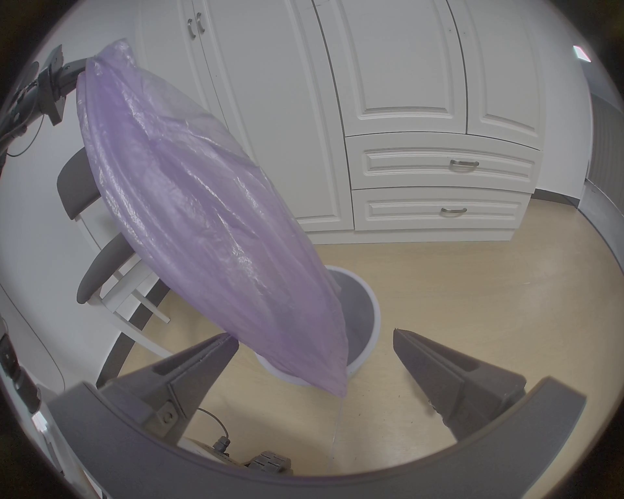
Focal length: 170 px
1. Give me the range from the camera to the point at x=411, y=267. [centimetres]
Approx. 58.0 cm.
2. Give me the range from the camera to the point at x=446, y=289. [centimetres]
Approx. 46.9 cm.
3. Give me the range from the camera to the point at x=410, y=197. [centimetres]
Approx. 53.6 cm.
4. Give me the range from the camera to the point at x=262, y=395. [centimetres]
Approx. 36.0 cm.
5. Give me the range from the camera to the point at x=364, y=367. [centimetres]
Approx. 37.4 cm.
